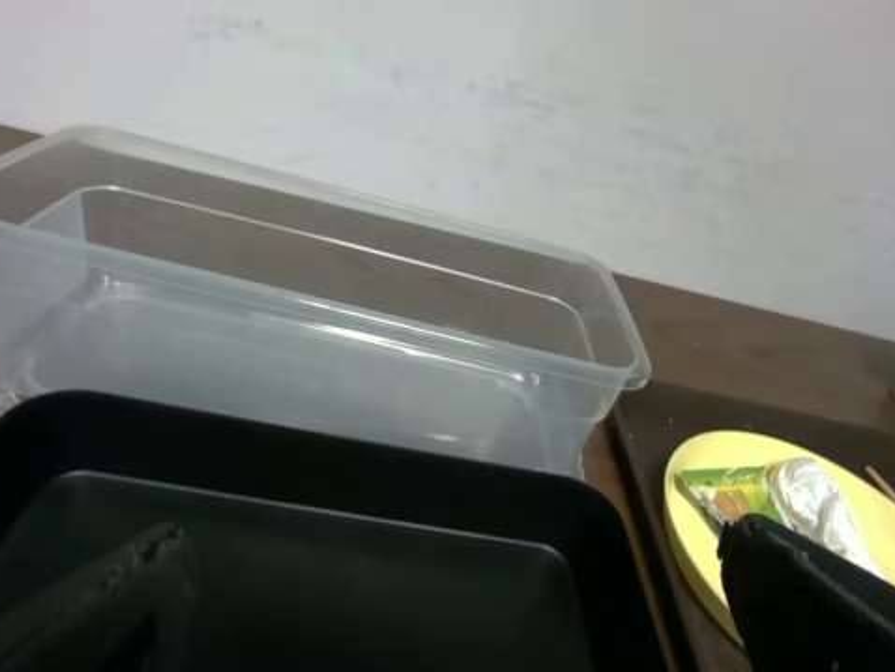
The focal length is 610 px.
Distance the end effector must still advance to come level with the black tray seen at x=281, y=541? (in cm) Format: JSON
=> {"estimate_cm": 13.0}
The black tray seen at x=281, y=541 on the left side of the tool? Format: JSON
=> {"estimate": true}
